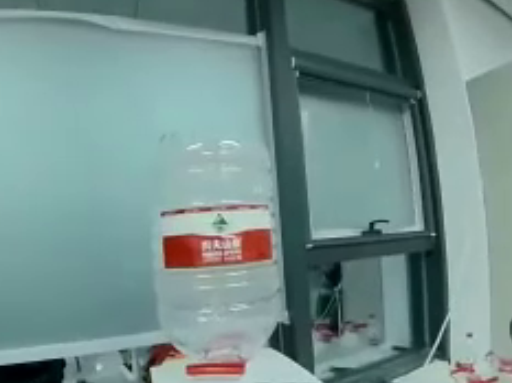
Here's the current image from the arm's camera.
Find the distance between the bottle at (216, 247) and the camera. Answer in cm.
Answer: About 53.2 cm.
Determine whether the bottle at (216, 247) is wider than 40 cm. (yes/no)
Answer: No.
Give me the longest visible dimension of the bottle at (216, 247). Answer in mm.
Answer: About 399 mm.
